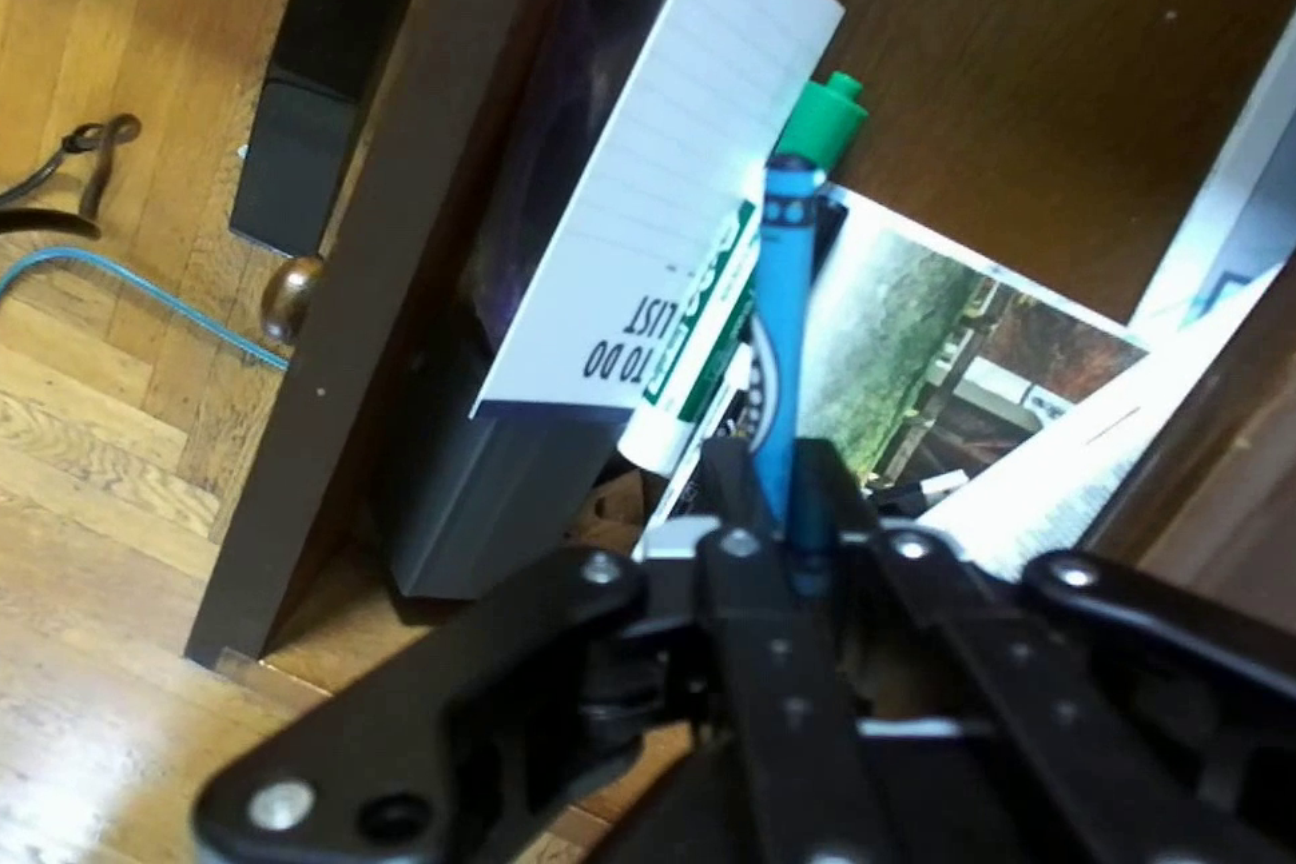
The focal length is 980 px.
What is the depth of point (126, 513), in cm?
100.6
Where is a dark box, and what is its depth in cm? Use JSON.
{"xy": [511, 502], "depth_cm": 28.8}
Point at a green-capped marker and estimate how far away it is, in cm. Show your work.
Pixel: (825, 124)
Edge pixels: (795, 105), (851, 139)
Span in pixels = √((851 - 795)² + (139 - 105)²) = 66 px
True span ≈ 1.7 cm
Depth = focal length · true span / span in pixels = 980 · 1.7 / 66 = 25.2 cm
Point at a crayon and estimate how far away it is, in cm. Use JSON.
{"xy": [784, 305], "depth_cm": 15.3}
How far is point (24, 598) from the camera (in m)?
1.059
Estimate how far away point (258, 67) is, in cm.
82.9
